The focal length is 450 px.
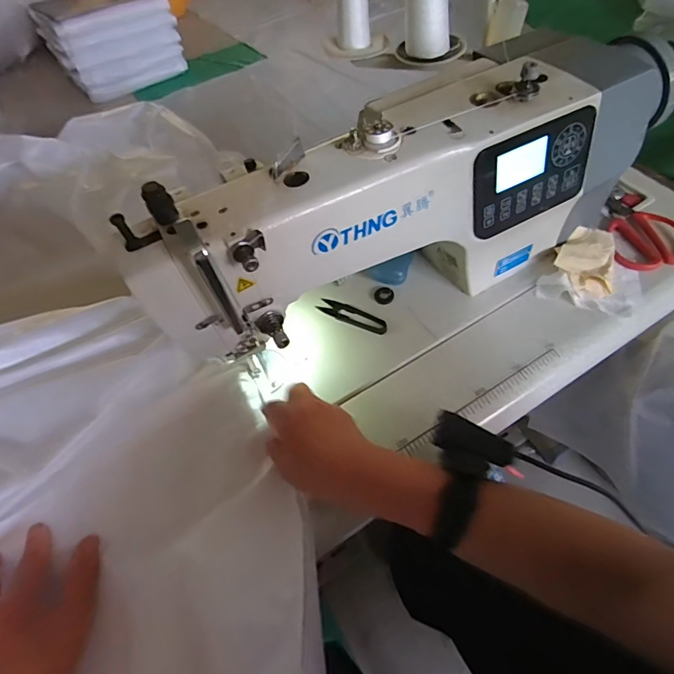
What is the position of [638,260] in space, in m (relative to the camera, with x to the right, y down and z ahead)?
(0.394, -0.100, 0.548)

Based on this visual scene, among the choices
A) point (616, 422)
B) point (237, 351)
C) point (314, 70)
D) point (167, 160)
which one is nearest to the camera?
point (237, 351)

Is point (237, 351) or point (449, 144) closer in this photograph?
point (449, 144)

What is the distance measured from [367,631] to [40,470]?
2.757ft

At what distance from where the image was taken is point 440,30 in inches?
27.58

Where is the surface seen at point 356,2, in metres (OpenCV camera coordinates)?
(0.032, -0.570, 0.723)

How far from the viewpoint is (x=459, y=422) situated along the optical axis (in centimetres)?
40.1

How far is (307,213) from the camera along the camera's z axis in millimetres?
359

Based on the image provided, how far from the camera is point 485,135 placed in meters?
0.384

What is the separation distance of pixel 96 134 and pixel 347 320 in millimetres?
1576

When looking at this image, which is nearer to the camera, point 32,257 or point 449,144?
point 449,144

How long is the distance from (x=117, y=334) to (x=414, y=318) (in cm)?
33.2

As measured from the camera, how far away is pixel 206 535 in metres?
0.404

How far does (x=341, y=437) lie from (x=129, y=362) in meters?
0.242

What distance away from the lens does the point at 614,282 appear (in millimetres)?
535

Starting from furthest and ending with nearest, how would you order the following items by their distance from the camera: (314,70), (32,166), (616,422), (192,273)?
1. (314,70)
2. (32,166)
3. (616,422)
4. (192,273)

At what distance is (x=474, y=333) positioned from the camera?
0.532m

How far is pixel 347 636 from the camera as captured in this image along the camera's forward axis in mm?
1020

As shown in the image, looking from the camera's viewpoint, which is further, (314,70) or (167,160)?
(314,70)

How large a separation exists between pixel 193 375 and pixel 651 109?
0.581 m

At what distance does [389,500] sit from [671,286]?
44.9cm

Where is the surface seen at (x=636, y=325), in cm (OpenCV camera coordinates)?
(36.2, -1.4, 51.5)

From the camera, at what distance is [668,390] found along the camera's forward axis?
2.306 feet
